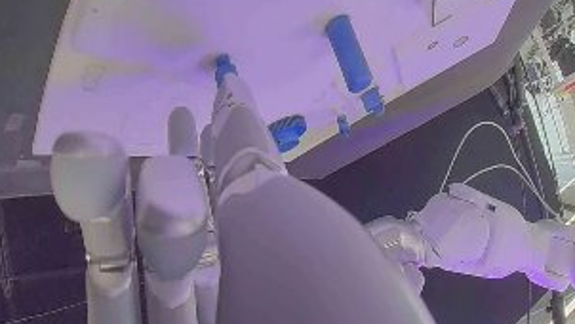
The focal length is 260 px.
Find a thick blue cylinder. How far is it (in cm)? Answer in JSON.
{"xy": [339, 31], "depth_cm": 14.4}
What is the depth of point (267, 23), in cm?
14.0
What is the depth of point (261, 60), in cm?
17.1
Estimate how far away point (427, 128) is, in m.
0.75
